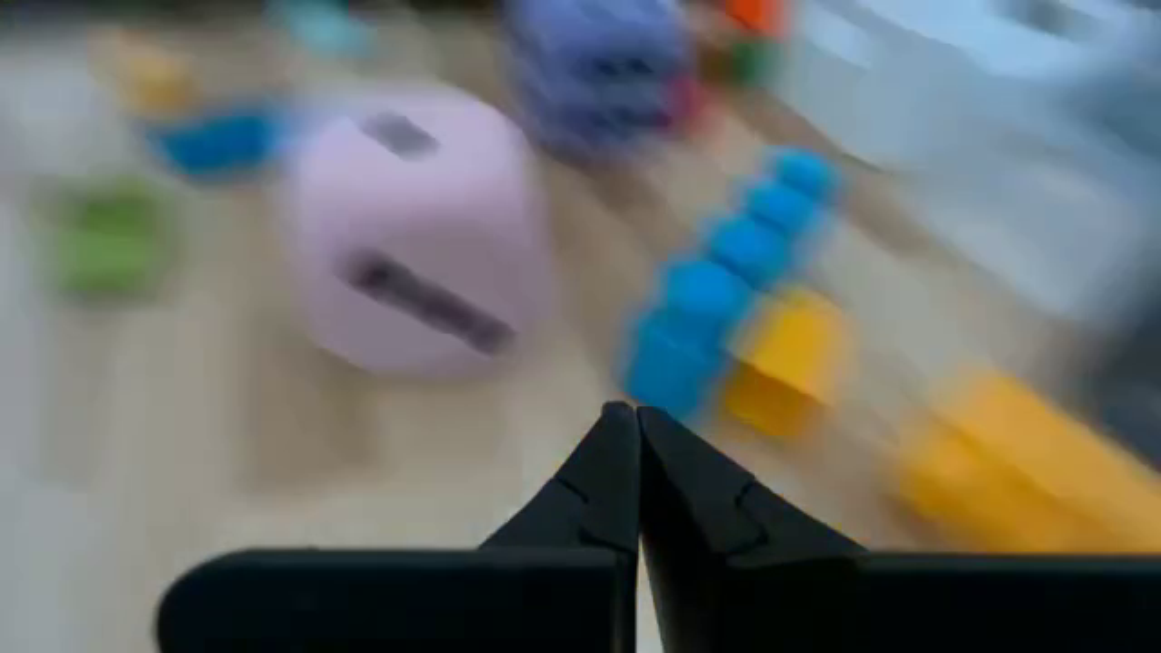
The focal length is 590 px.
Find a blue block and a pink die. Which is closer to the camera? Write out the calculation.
Blue block: pixel (748, 245), depth: about 21.4 cm
Pink die: pixel (418, 207), depth: about 17.8 cm
Compare the depths: 17.8 < 21.4
Answer: pink die
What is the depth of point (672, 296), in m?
0.20
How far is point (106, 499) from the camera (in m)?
0.18
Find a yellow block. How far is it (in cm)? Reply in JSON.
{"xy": [795, 347], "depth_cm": 21.5}
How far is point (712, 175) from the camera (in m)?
0.35
